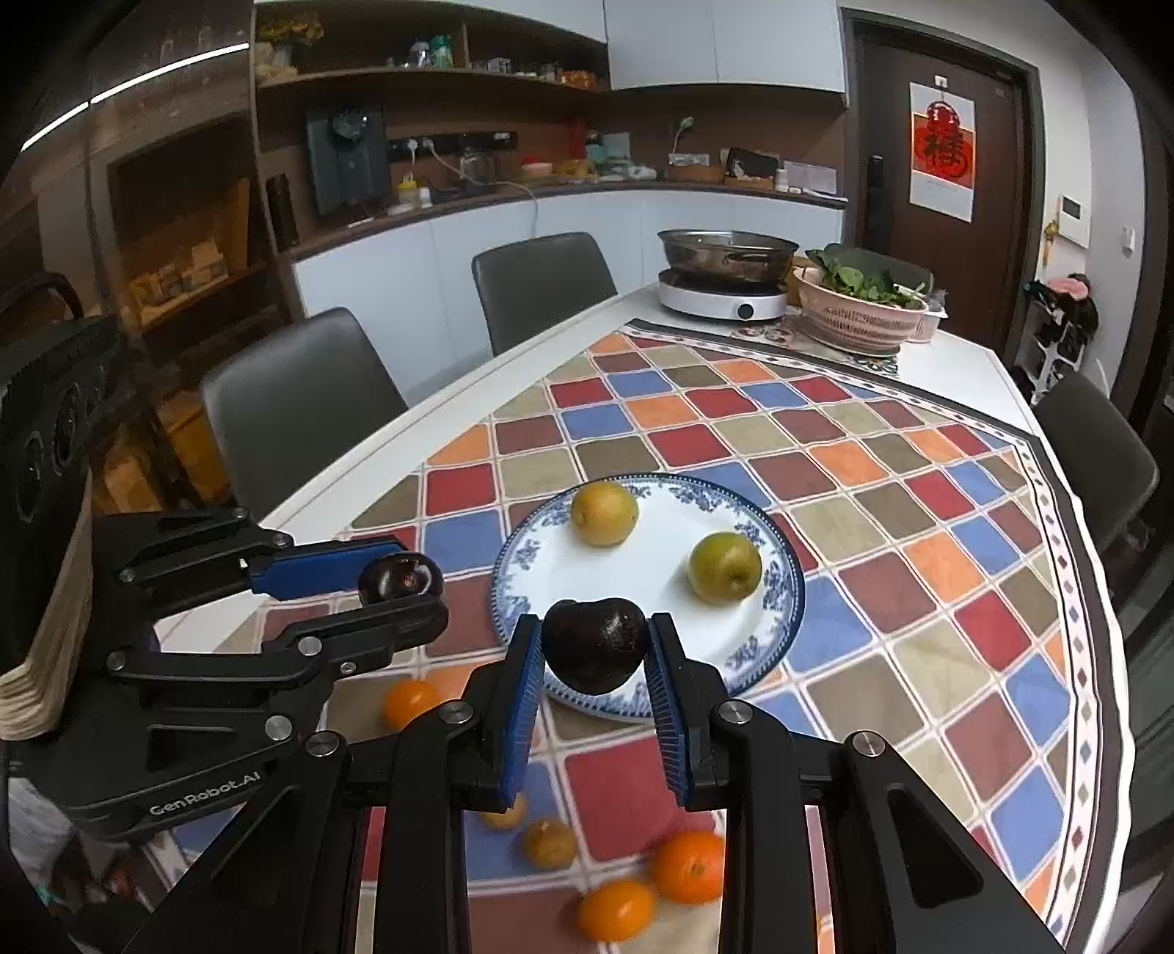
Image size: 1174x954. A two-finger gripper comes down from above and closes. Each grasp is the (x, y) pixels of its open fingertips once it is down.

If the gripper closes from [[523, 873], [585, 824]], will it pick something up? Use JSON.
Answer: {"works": true}

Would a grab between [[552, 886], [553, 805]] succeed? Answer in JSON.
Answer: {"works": true}

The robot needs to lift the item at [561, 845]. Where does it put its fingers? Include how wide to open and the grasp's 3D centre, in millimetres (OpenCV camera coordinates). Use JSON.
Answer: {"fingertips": [[525, 880], [579, 812]], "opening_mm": 49, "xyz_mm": [-21, 173, 182]}

